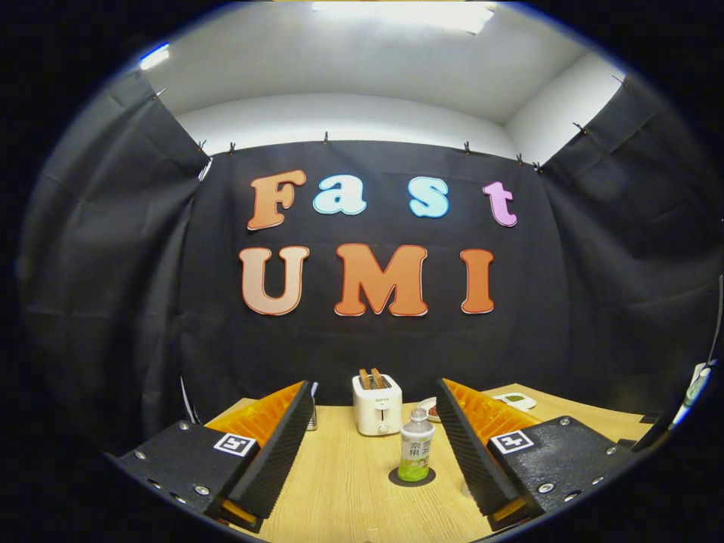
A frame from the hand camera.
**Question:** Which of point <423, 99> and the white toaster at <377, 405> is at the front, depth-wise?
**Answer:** The white toaster at <377, 405>.

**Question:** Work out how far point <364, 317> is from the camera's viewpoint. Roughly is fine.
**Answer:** 34 inches.

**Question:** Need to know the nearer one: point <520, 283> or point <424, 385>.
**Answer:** Point <424, 385>.

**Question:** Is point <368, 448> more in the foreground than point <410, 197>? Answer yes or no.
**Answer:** Yes.

